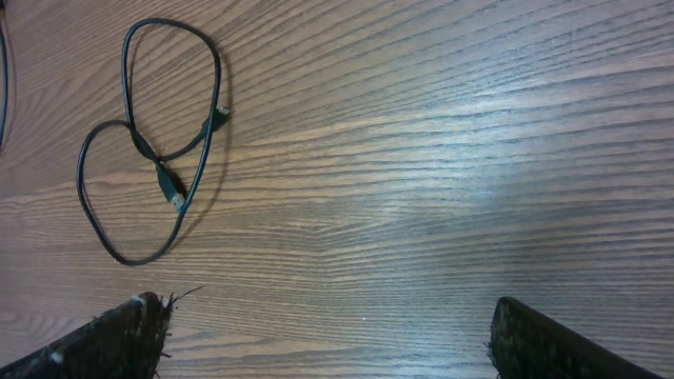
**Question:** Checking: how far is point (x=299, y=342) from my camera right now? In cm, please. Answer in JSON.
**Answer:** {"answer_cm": 27.2}

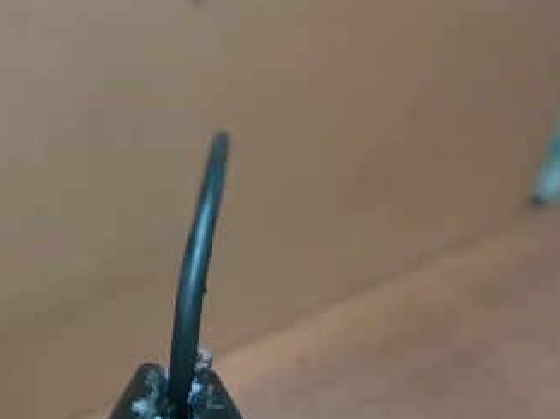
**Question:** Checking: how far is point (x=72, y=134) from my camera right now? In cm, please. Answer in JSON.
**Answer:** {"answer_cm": 54.6}

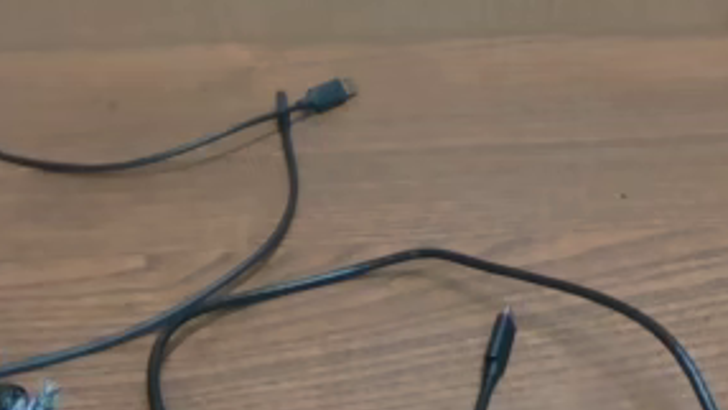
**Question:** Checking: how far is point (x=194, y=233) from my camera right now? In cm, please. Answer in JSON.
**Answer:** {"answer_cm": 42.0}

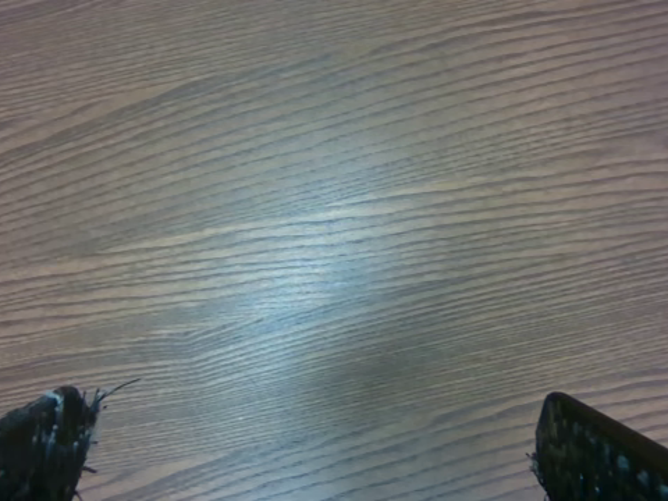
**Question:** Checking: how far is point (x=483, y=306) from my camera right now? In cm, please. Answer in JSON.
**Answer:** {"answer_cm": 33.3}

